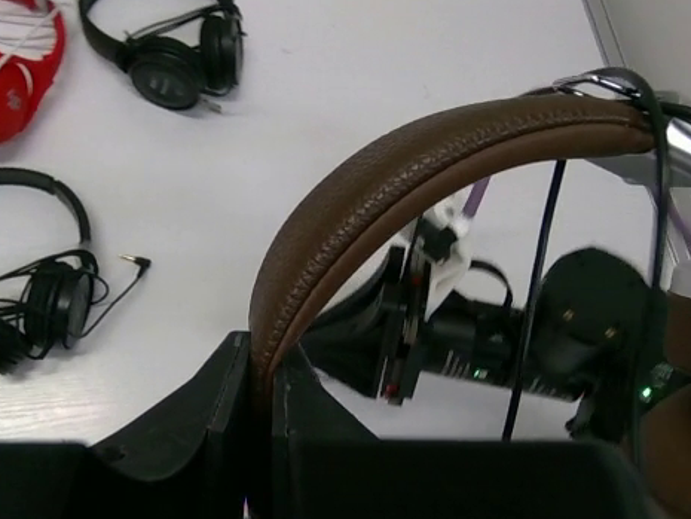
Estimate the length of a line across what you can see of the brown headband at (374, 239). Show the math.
Actual span ≈ 8.2 cm
Endpoints: (250, 326), (582, 96)
Span in the image = sqrt((582 - 250)^2 + (326 - 96)^2) = 404 px
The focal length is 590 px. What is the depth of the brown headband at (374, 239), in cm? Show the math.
Depth = focal length * actual span / span in the image = 590 * 8.2 / 404 = 12.0 cm
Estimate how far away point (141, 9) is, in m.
0.578
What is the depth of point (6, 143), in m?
0.505
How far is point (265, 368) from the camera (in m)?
0.115
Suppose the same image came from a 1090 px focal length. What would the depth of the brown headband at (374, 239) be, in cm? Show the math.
Depth = focal length * actual span / span in the image = 1090 * 8.2 / 404 = 22.1 cm
